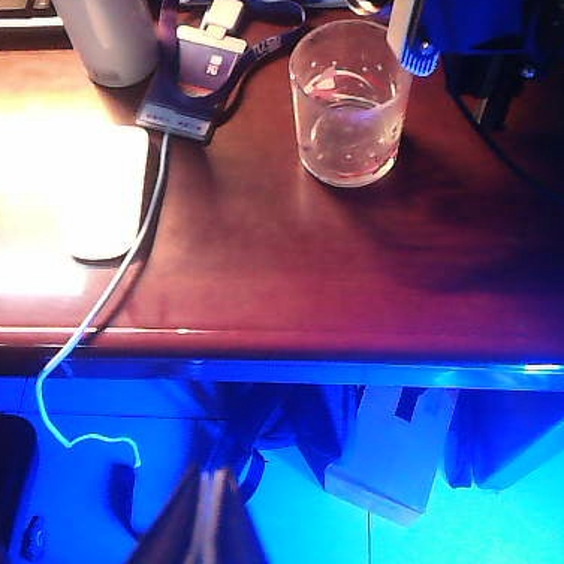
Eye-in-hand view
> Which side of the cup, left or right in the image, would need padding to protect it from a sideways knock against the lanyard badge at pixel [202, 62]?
Left
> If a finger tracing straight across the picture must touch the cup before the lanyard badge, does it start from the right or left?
Right
